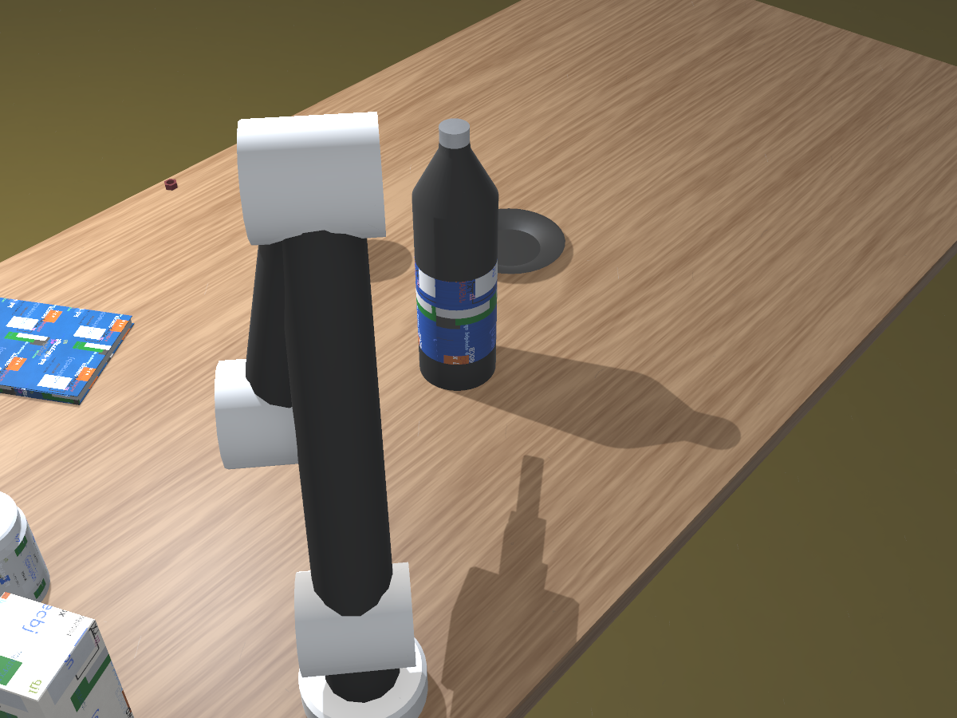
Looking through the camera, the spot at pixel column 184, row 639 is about 100 cm away.
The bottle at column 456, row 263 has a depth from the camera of 112 cm.
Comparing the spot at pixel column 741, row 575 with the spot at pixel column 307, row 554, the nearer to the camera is the spot at pixel column 307, row 554.
